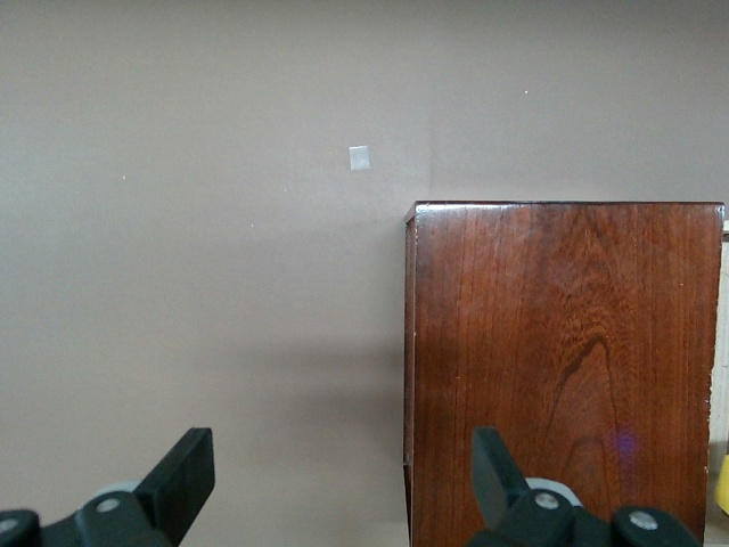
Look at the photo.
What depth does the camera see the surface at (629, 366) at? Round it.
15in
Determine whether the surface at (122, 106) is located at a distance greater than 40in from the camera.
no
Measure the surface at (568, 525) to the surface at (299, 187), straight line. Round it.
21in
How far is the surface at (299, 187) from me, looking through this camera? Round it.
23in
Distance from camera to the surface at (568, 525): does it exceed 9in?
no
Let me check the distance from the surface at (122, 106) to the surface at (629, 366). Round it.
26in
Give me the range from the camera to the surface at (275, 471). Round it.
24in
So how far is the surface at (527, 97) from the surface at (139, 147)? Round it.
20in
